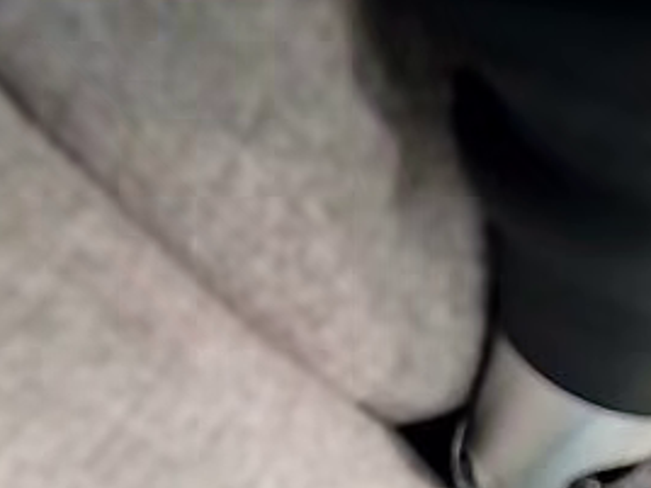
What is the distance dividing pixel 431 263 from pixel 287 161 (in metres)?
0.017

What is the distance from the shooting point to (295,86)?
0.070 metres

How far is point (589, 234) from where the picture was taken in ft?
0.204

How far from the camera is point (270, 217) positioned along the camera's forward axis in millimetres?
71

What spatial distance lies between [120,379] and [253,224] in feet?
0.062

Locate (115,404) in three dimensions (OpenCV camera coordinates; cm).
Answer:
(-1.9, 1.5, 6.7)

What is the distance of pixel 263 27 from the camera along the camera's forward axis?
0.228 feet

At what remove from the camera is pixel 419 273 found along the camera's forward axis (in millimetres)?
71

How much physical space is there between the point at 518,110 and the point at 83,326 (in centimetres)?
4.2

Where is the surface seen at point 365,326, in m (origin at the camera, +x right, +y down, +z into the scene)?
(0.004, 0.008, 0.070)

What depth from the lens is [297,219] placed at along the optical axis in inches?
2.78

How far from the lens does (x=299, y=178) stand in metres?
0.070

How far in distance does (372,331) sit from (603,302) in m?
0.022

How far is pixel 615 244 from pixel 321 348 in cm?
2.9

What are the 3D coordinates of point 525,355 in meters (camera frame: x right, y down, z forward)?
(0.020, 0.011, 0.070)

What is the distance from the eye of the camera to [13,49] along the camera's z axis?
70 millimetres

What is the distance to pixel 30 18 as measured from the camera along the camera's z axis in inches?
2.73
